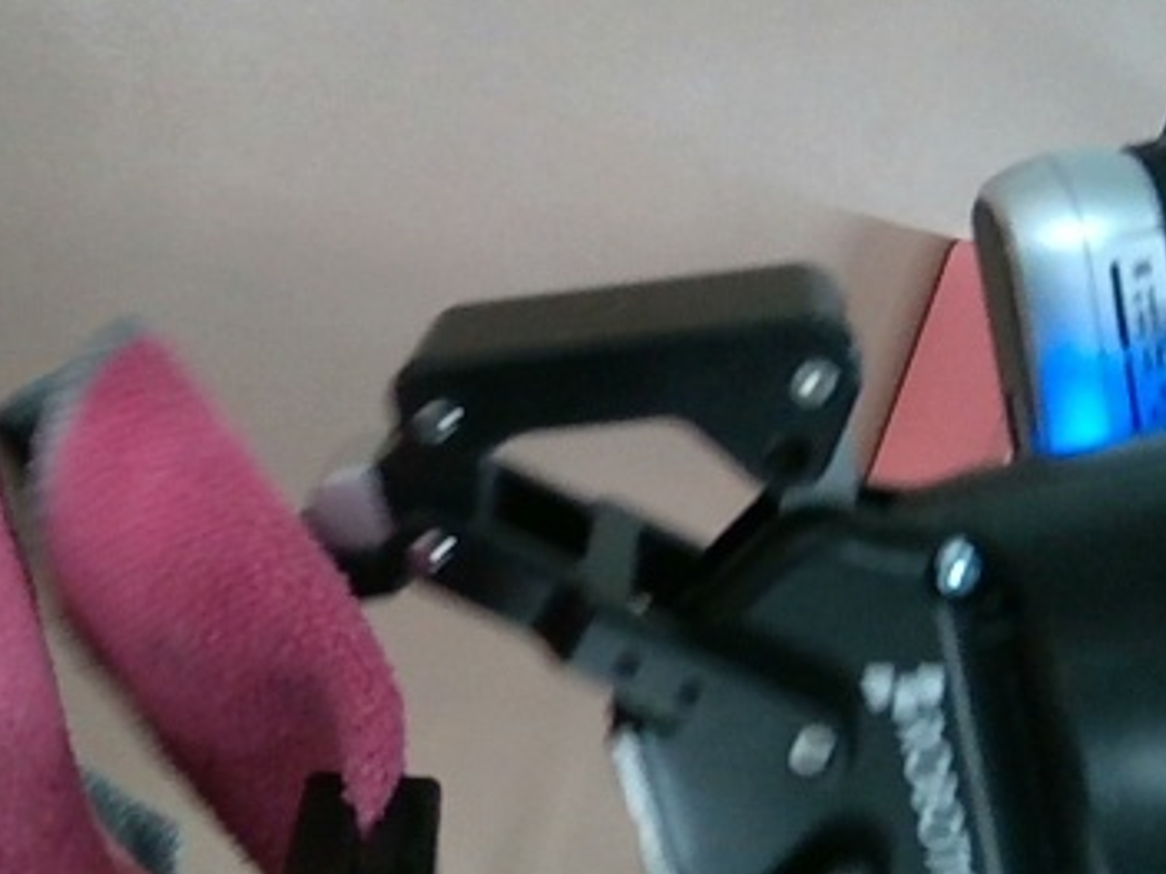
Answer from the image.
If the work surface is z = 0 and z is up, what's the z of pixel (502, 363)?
0.349 meters

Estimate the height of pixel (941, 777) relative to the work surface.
0.416 meters

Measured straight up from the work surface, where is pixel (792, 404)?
0.382 meters

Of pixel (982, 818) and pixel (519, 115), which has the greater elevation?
pixel (982, 818)

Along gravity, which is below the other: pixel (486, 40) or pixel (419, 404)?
pixel (486, 40)

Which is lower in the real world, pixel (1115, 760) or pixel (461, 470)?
pixel (461, 470)

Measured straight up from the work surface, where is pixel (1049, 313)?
0.390 meters

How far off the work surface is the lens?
0.487 meters

